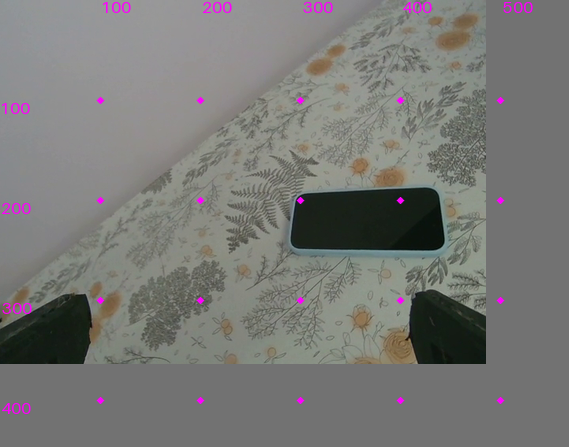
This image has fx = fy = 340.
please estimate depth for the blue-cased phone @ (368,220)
34.7 cm.
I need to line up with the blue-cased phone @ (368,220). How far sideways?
Right 12.3 cm.
